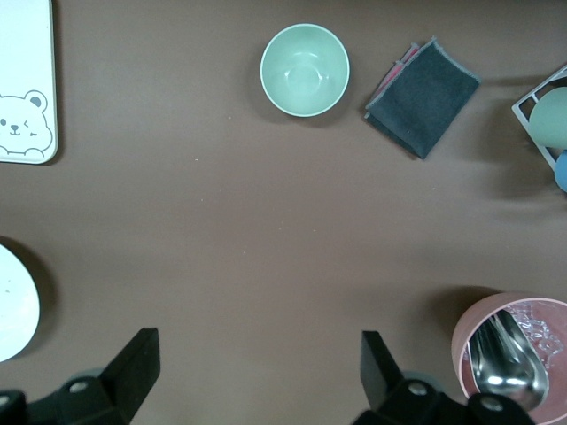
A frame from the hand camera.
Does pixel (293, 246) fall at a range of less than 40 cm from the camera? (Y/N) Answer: N
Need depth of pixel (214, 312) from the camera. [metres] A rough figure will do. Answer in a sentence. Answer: The distance from the camera to pixel (214, 312) is 0.57 m.
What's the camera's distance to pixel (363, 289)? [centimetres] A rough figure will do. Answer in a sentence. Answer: Pixel (363, 289) appears at a camera distance of 56 cm.
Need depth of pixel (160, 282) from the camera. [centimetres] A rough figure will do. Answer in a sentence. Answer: Along the camera's viewing axis, pixel (160, 282) is 57 cm out.
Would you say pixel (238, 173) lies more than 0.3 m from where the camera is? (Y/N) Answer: Y
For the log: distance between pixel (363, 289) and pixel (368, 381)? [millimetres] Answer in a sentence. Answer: From pixel (363, 289) to pixel (368, 381) it is 437 mm.
